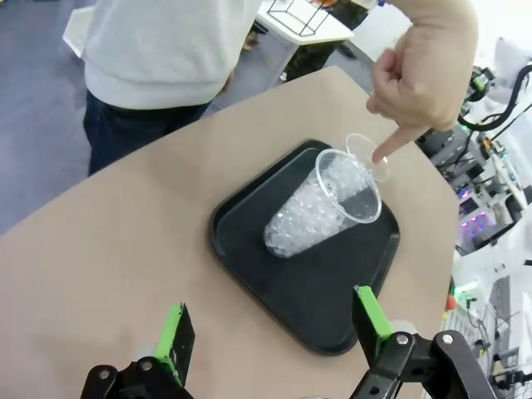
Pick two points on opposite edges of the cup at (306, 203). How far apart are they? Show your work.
Physical span ≈ 13.5 cm
Edges: (271, 218), (371, 176)
Span in the image = √((371 − 271)² + (218 − 176)²) = 108 px
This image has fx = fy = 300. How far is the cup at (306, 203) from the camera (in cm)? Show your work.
Depth = focal length × physical span ÷ span in the image = 300 × 13.5 ÷ 108 = 37.5 cm
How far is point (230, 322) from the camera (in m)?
0.327
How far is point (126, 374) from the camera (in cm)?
8.8
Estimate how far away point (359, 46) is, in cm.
340.1
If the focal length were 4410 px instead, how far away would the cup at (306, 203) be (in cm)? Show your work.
Depth = focal length × physical span ÷ span in the image = 4410 × 13.5 ÷ 108 = 551.2 cm
